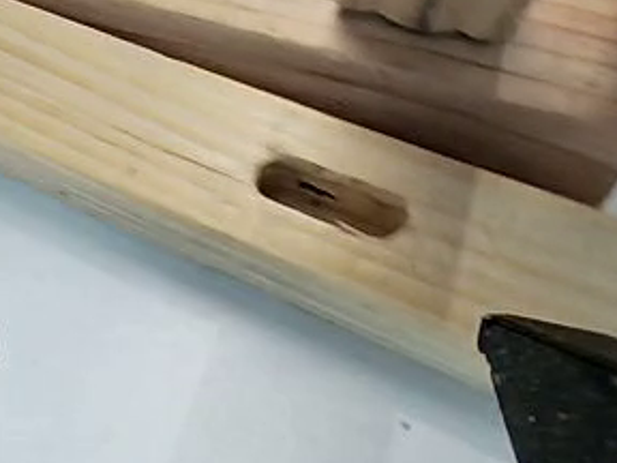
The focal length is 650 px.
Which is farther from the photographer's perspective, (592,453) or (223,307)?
(223,307)

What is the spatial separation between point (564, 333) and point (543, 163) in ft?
0.21

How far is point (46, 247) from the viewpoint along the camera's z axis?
143mm

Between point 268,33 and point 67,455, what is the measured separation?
0.329 feet

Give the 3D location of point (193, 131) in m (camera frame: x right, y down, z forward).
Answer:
(-0.025, -0.022, 0.142)

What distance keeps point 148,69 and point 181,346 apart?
0.06 meters

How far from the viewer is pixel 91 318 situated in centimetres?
13.5

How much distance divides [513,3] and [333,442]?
0.09 metres

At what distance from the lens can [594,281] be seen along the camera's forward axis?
0.13 metres

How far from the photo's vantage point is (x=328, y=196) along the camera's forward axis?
14.3 cm

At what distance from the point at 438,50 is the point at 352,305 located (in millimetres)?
58

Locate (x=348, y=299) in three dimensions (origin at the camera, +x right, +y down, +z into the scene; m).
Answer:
(0.008, 0.013, 0.129)

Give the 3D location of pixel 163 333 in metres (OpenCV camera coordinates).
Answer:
(-0.031, 0.022, 0.134)

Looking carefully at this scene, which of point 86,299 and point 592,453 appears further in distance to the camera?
point 86,299

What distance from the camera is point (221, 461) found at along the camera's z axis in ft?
0.40

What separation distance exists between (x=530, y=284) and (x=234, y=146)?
64 millimetres

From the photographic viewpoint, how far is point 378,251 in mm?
130

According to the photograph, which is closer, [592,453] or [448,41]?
[592,453]

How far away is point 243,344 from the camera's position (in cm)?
13.4

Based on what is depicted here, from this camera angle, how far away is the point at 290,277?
0.13 meters

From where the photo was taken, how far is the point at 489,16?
143mm
